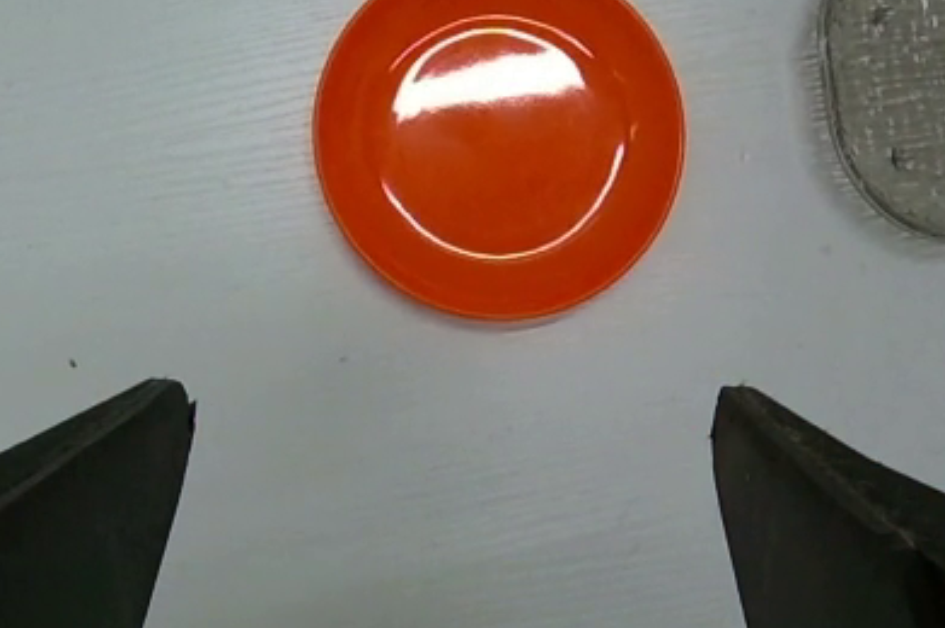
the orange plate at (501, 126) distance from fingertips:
26.3 cm
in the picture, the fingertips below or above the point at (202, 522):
above
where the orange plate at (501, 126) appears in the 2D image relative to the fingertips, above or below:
above
